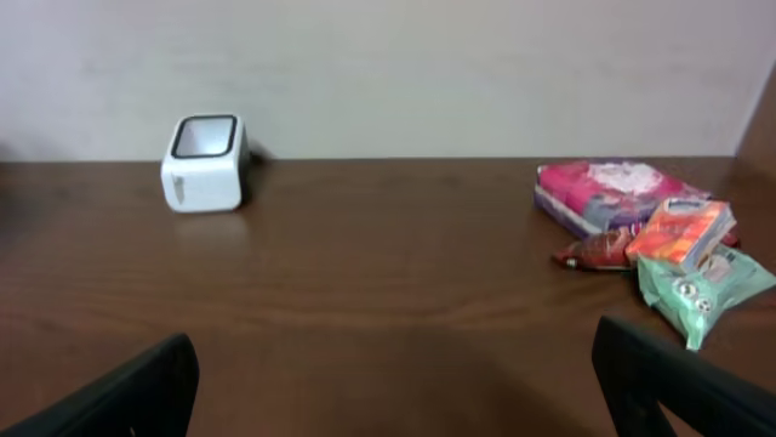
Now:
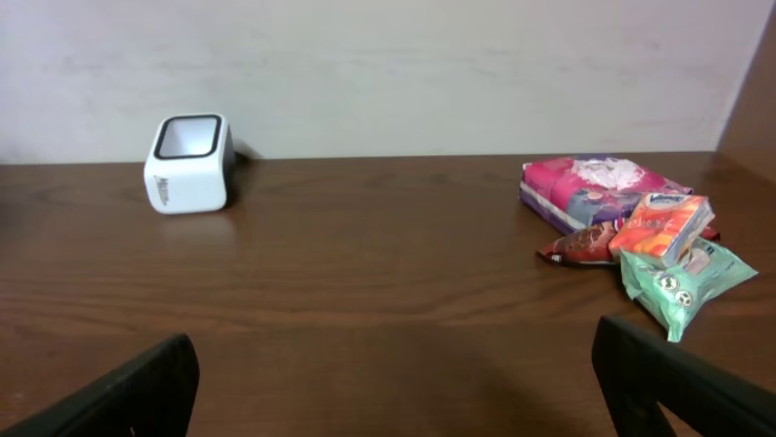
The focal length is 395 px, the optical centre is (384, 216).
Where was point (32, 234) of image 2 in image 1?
[52, 231]
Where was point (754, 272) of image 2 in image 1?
[775, 280]
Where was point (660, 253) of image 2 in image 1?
[678, 259]
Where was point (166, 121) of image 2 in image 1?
[183, 121]
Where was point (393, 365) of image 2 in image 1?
[407, 368]
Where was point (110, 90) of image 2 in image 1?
[129, 90]
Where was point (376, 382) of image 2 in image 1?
[390, 384]
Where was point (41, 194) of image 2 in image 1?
[61, 192]
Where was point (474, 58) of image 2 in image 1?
[489, 61]
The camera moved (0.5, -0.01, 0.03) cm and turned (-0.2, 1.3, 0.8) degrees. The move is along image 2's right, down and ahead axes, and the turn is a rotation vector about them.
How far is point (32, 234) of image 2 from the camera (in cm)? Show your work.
In image 1: (52, 231)
Lens distortion: small
With the camera's turn undone = (52, 231) rotated by (0.2, -1.3, -0.8) degrees = (37, 235)
Disparity in x = 37 - 32 = 5 px, too small to triangulate
Estimated depth: about 44.0 cm
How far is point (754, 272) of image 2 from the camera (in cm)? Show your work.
In image 1: (775, 280)
Lens distortion: small
With the camera's turn undone = (775, 280) rotated by (0.2, -1.3, -0.8) degrees = (758, 272)
Disparity in x = 758 - 754 = 4 px, too small to triangulate
Estimated depth: about 34.1 cm
